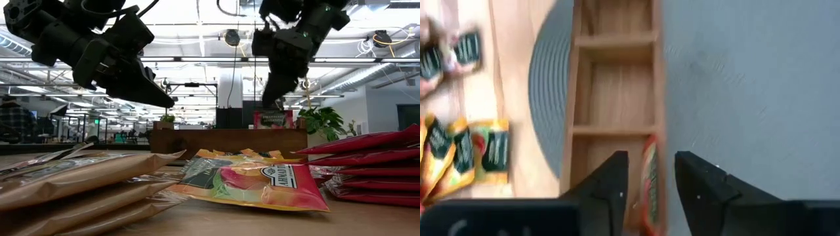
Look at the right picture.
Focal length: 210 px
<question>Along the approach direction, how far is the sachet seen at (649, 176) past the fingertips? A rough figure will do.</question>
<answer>0.03 m</answer>
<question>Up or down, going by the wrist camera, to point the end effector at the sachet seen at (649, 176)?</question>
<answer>Down</answer>
